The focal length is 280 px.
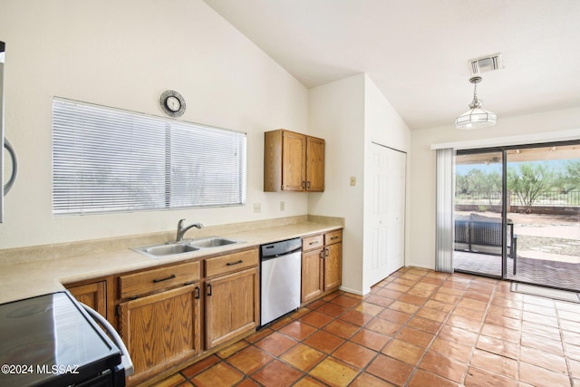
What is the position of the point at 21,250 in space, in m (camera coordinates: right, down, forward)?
(-1.82, 0.39, 1.90)

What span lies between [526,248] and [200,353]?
15.6ft

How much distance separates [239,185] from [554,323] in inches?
148

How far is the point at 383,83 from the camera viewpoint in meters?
3.82

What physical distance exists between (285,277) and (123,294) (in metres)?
1.59

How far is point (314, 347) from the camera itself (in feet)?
8.24

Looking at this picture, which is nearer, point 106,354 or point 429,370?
point 106,354

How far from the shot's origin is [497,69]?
3131 millimetres

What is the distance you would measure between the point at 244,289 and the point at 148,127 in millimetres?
1732

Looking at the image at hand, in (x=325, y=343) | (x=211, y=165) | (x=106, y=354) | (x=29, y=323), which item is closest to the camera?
(x=106, y=354)

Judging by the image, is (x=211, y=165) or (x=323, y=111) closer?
(x=211, y=165)

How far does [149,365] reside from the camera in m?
1.95

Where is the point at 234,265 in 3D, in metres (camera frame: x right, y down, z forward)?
(-0.50, 0.64, 2.50)

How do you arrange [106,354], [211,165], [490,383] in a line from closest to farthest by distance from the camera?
[106,354] → [490,383] → [211,165]

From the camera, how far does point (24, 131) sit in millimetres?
1941

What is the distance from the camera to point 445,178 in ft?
15.4

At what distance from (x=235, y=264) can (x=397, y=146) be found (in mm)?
3400

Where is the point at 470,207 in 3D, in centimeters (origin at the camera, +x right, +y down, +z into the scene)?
(298, 22, 462)

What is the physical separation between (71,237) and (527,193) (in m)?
5.58

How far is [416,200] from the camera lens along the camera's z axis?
5090 mm

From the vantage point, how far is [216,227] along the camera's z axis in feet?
10.0

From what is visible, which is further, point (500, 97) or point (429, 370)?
point (500, 97)

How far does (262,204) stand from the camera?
3602 mm
